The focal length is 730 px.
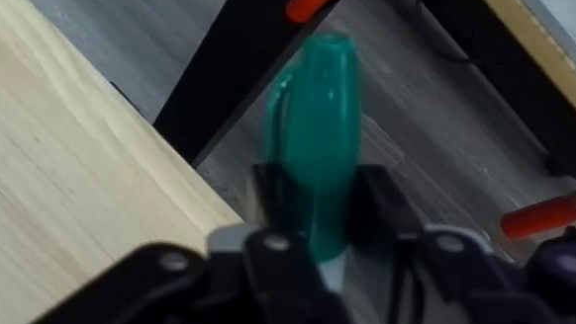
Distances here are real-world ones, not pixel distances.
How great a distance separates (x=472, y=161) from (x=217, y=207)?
1.296 meters

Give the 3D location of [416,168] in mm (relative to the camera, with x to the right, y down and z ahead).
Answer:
(249, 12, 1487)

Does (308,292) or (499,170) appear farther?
(499,170)

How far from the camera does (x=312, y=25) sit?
64.6cm

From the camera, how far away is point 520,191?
1.570 m

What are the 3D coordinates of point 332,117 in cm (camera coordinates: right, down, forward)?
(0.9, -1.0, 16.3)

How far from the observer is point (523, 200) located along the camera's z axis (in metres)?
1.566

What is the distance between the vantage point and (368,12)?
1.579 metres

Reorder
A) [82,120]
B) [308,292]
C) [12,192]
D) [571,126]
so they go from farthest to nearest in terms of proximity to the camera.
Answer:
[571,126] → [82,120] → [12,192] → [308,292]

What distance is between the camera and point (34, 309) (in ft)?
0.885

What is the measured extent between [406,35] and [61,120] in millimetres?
1365

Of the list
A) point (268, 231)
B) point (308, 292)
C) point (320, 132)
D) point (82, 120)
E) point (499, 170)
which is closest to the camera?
point (308, 292)

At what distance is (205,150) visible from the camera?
0.930m

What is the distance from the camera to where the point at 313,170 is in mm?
165

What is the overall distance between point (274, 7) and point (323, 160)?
51.8 cm

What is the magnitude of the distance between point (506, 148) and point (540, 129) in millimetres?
1138

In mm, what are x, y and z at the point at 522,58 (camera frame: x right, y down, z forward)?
(141, -63, 464)

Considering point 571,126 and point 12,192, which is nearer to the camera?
point 12,192

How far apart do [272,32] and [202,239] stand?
40.3 centimetres

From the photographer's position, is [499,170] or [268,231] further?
[499,170]

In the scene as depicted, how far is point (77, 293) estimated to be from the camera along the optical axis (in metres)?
0.109

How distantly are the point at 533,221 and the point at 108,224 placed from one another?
38.5cm

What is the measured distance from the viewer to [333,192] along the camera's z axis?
0.166 m
